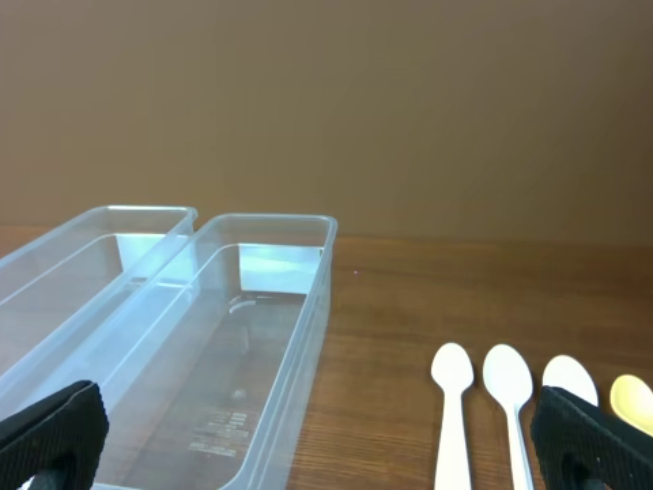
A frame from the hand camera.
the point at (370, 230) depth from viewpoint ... 638 mm
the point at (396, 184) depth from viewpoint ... 601 mm
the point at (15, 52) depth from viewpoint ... 600 mm
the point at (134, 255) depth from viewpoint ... 508 mm
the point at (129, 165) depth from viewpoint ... 651 mm
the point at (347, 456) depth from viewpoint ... 304 mm
